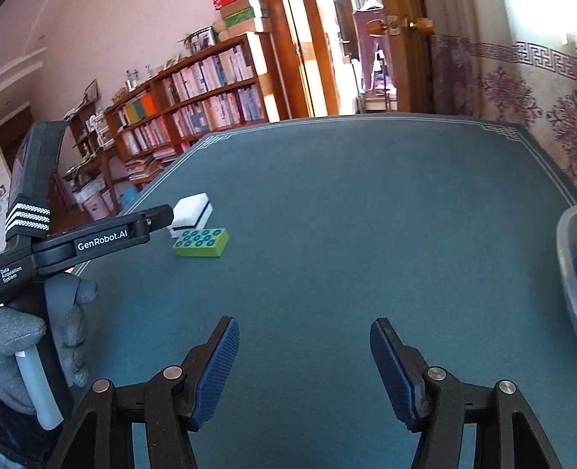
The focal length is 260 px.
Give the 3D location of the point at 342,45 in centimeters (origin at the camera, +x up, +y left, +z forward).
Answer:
(219.1, -58.1, 237.9)

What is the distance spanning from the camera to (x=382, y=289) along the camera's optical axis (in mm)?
185

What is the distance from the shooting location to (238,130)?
1.992 ft

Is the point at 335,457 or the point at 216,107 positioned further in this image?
the point at 216,107

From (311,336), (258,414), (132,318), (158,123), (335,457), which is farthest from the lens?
(158,123)

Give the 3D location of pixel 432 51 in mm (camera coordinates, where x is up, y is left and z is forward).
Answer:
(641, -475, 623)

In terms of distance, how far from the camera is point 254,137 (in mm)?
522

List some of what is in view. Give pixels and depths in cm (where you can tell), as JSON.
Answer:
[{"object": "brick", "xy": [201, 243], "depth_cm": 26.2}, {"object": "patterned curtain", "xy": [564, 106]}, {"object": "clear plastic bowl", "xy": [573, 279]}, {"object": "sponge", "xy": [190, 215], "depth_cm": 28.9}]

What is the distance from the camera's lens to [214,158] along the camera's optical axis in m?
0.492

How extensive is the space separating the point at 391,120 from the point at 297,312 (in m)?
0.414

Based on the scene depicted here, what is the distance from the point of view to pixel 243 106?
1367 mm

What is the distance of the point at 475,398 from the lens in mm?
55

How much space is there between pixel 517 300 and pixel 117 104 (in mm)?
2479

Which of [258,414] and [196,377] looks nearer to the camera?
[196,377]

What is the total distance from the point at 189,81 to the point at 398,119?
1461 mm

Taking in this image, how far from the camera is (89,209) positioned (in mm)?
2444

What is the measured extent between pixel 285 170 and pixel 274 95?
1.160 metres

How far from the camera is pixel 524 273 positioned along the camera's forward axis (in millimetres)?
149
